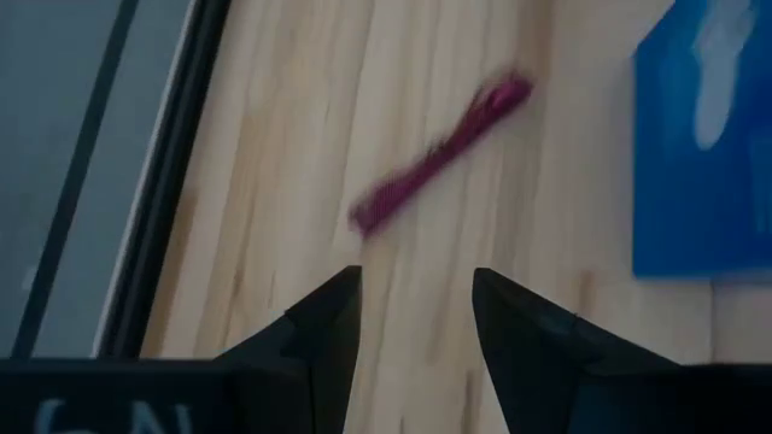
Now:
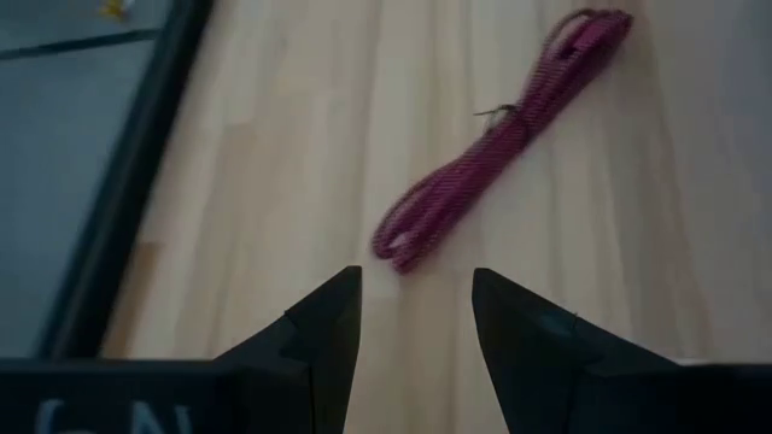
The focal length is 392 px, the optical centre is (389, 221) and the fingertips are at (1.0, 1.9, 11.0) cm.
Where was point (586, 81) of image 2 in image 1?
[499, 123]
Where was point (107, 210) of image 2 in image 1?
[162, 172]
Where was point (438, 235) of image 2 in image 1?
[391, 214]
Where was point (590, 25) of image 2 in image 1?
[506, 88]
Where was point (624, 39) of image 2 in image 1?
[528, 95]
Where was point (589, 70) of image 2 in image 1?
[500, 116]
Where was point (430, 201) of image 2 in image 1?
[389, 196]
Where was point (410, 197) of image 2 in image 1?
[378, 191]
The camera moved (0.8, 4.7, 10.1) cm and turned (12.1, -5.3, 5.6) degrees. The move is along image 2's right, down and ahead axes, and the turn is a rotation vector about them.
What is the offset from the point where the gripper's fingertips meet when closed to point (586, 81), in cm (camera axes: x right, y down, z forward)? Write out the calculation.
In image 1: (499, 123)
Lens distortion: small
With the camera's turn undone = (499, 123) rotated by (-12.1, 5.3, -5.6) degrees = (529, 194)
Shift in y = 194 - 81 = 113 px
Pixels from centre = 194 - 221 = -27 px
Depth = (focal length * move down - pixels from centre * move ahead) / shift = (392 * 4.7 - (-27) * 10.1) / 113 = (1842.4 - (-272.7)) / 113 = 2115.1 / 113 = 18.7 cm
Right of the camera = (x - centre x) * depth / focal length = (586 - 389) * 18.7 / 392 = 9.4 cm
Down from the camera = (y - centre y) * depth / focal length = (81 - 221) * 18.7 / 392 = -6.7 cm
From the fingertips = (right, down, depth) - fingertips = (9.4, -6.7, 18.7) - (1.0, 1.9, 11.0) = (8.4, -8.6, 7.7) cm
If I closed now, would that point be between the fingertips? no
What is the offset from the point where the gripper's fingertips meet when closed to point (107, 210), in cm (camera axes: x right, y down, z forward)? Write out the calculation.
In image 1: (162, 172)
Lens distortion: small
With the camera's turn undone = (162, 172) rotated by (-12.1, 5.3, -5.6) degrees = (208, 275)
Shift in x = 208 - 107 = 101 px
Pixels from centre = 208 - 389 = -181 px
Depth = (focal length * move right - pixels from centre * move ahead) / shift = (392 * 0.8 - (-181) * 10.1) / 101 = (313.6 - (-1828.1)) / 101 = 2141.7 / 101 = 21.2 cm
Right of the camera = (x - centre x) * depth / focal length = (107 - 389) * 21.2 / 392 = -15.3 cm
Down from the camera = (y - centre y) * depth / focal length = (210 - 221) * 21.2 / 392 = -0.6 cm
From the fingertips = (right, down, depth) - fingertips = (-15.3, -0.6, 21.2) - (1.0, 1.9, 11.0) = (-16.3, -2.5, 10.2) cm
If I closed now, would that point be between the fingertips? no
